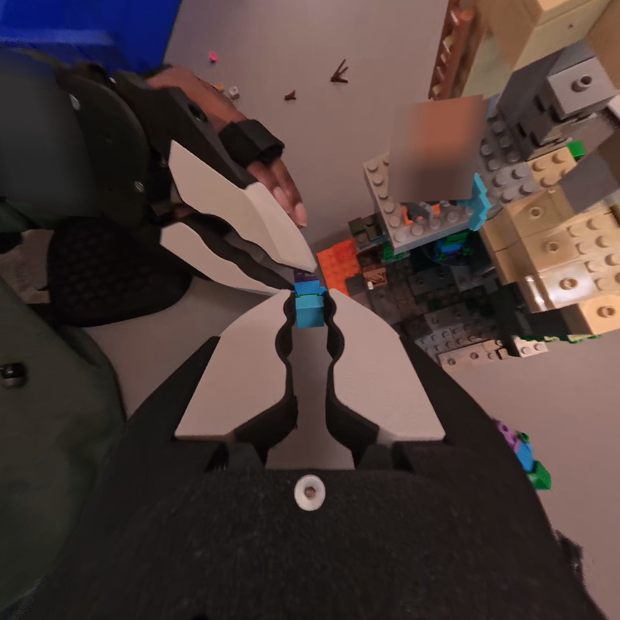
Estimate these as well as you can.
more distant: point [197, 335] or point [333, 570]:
point [197, 335]
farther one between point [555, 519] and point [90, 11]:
point [90, 11]
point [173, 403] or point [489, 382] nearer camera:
point [173, 403]
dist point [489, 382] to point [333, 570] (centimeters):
20.3
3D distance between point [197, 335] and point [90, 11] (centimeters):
46.4
